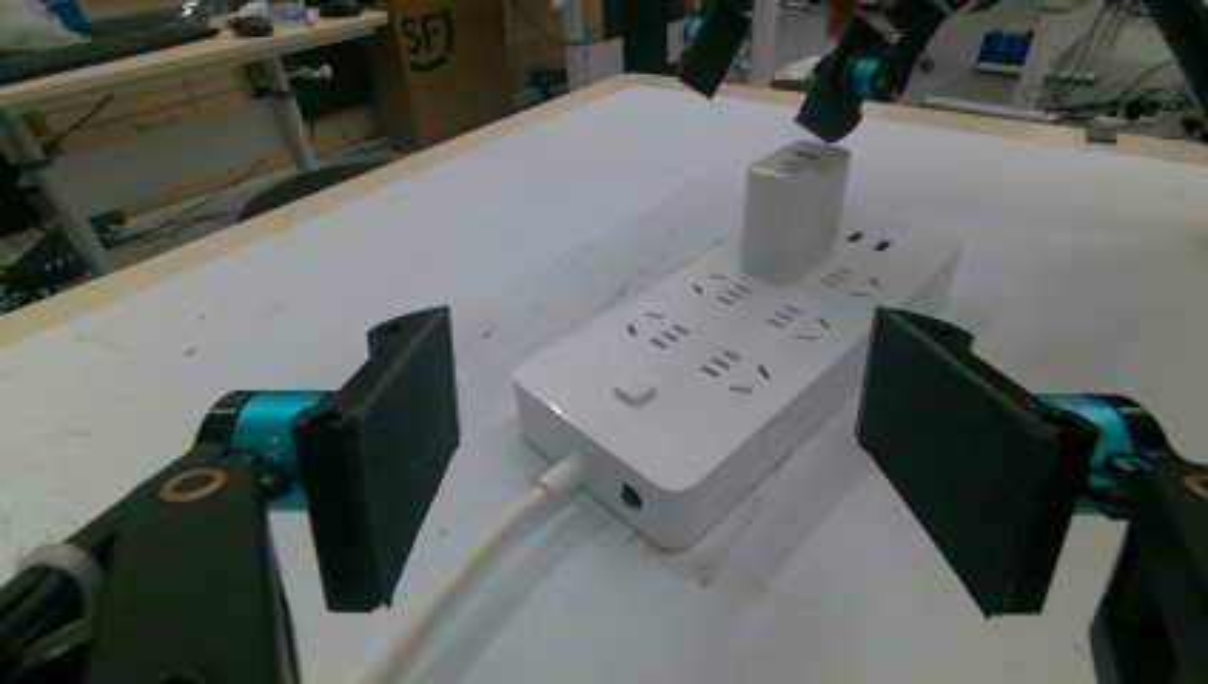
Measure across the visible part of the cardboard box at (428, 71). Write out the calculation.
Real size ≈ 55.8 cm
Edge pixels: (375, 78), (508, 61)
Size in the image = √((508 - 375)² + (78 - 61)²) = 134 px
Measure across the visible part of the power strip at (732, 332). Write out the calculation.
Real size ≈ 9.0 cm
Edge pixels: (678, 274), (818, 424)
Size in the image = √((818 - 678)² + (424 - 274)²) = 205 px
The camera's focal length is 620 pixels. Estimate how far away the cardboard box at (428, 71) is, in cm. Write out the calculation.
Depth = focal length · real size / size in the image = 620 · 55.8 / 134 = 258.2 cm
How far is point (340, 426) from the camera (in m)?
0.07
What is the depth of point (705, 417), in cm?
21.0
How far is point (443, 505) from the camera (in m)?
0.22
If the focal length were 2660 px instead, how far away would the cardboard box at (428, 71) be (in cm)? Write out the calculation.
Depth = focal length · real size / size in the image = 2660 · 55.8 / 134 = 1107.7 cm
